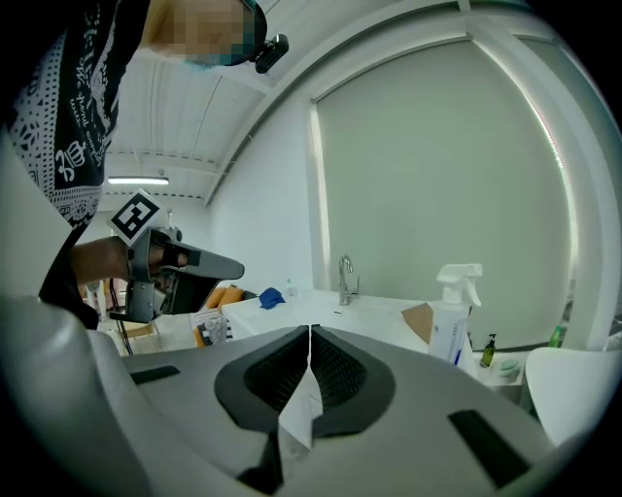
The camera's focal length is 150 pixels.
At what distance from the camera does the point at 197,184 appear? 2.934 m
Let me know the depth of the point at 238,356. 0.061 m
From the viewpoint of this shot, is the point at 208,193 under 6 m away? yep
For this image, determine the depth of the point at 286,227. 1.123 m
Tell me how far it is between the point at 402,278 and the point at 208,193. 4.437 m
